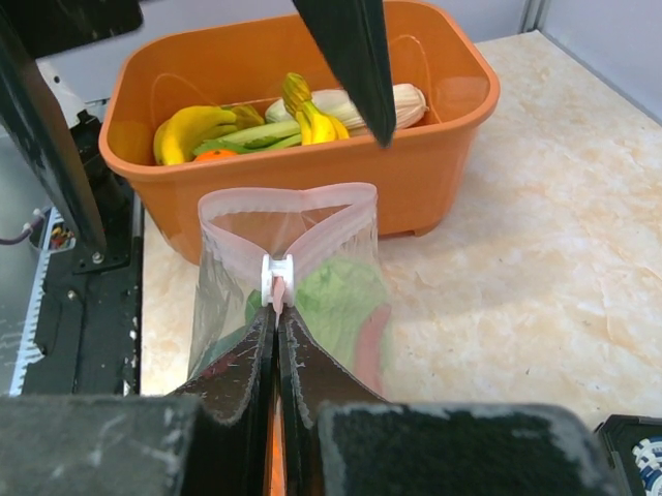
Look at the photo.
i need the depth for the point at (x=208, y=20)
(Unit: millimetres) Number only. 724
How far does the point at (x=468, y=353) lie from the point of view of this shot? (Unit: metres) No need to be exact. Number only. 0.44
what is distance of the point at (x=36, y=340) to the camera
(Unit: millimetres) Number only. 453
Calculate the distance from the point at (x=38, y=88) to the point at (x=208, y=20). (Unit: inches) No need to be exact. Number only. 28
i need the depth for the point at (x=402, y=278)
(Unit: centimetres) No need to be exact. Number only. 50
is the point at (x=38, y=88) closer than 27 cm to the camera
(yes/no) yes
